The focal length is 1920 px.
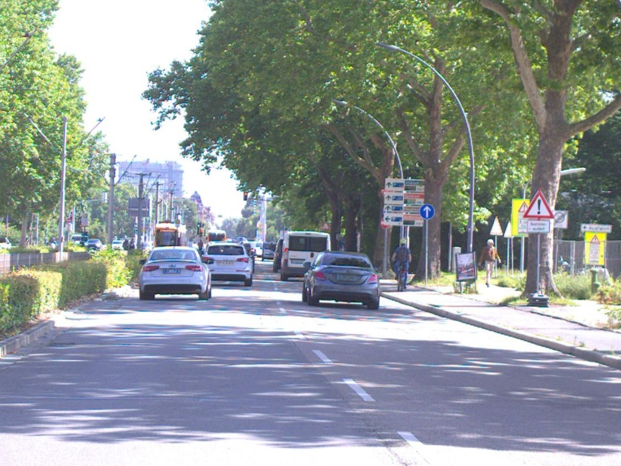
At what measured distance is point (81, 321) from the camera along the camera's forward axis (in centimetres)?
3619

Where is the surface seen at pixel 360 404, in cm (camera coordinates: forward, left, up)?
(1900, -49, -168)

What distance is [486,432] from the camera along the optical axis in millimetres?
16658

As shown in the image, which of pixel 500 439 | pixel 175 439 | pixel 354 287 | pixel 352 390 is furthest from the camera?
pixel 354 287

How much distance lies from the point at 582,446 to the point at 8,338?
12452 mm

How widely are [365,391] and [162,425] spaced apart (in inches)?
190

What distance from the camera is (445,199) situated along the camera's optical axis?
76866 millimetres

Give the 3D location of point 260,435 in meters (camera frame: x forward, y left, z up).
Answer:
(15.40, 0.40, -1.62)

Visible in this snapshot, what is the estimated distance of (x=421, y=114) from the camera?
79618mm

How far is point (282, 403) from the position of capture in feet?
61.9

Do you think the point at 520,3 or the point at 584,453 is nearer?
the point at 584,453

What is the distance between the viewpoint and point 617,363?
1136 inches

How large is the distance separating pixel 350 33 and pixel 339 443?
177 feet

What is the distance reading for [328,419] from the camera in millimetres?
17137

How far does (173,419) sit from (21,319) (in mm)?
11444

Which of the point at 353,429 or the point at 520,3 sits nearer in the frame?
the point at 353,429

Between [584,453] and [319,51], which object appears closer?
[584,453]

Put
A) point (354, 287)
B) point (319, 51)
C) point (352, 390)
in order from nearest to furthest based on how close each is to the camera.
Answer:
1. point (352, 390)
2. point (354, 287)
3. point (319, 51)

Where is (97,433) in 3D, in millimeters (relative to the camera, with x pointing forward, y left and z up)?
(15477, 1726, -1614)

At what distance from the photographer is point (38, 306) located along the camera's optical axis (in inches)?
1196

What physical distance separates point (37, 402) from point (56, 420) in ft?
6.79

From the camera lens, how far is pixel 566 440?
647 inches

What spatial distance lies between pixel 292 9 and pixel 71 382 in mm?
52533
